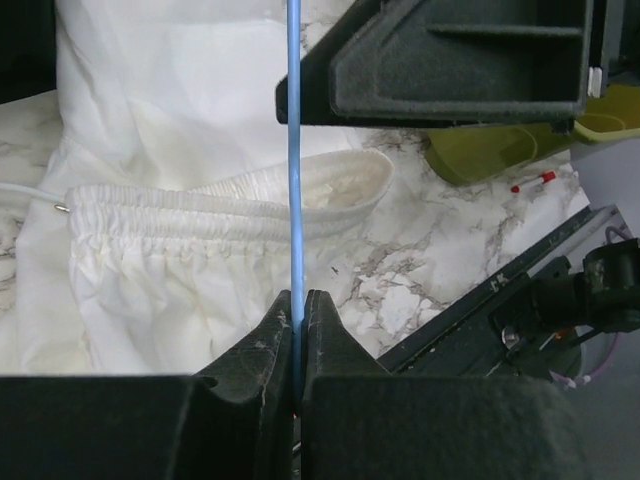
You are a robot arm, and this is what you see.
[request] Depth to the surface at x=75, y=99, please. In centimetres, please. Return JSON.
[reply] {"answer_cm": 28.9}
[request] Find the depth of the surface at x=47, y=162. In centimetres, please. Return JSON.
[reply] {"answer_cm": 31.7}
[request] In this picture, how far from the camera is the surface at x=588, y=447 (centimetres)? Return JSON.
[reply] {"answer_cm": 52.2}
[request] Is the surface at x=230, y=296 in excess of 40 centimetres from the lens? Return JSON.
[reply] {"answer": false}
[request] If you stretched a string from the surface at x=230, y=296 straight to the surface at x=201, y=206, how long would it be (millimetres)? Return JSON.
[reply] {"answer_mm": 62}
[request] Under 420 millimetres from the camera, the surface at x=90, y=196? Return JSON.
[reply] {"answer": true}
